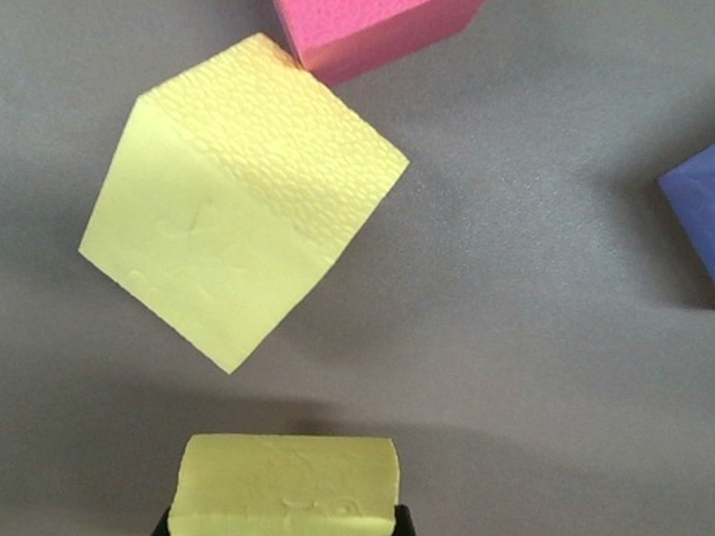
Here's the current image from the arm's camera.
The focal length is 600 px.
Give the true size of the yellow block at (246, 179) along its longest axis.
~84 millimeters

What's the grasp width for the yellow block at (246, 179)?
~59 millimeters

How far off is the yellow block at (246, 179) from whoever took this picture?
~143 millimeters

